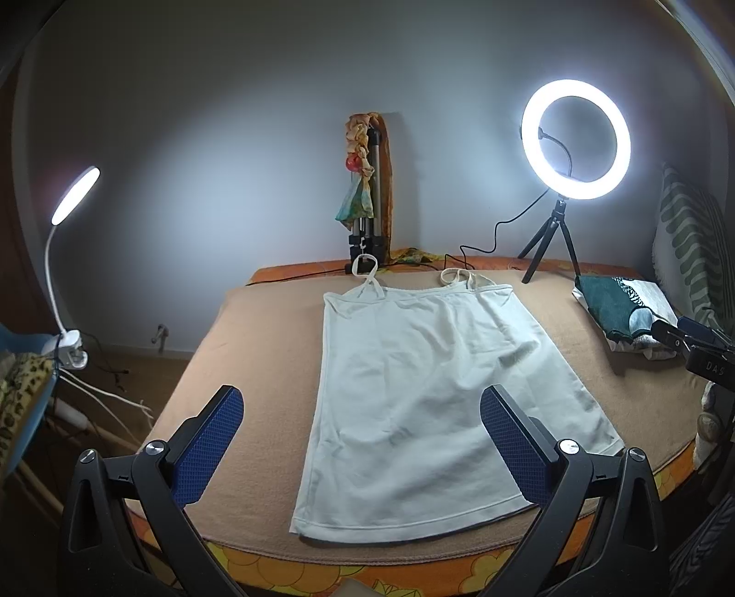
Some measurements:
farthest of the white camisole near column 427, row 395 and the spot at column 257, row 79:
the spot at column 257, row 79
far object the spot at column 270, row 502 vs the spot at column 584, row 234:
the spot at column 584, row 234
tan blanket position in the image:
column 257, row 349
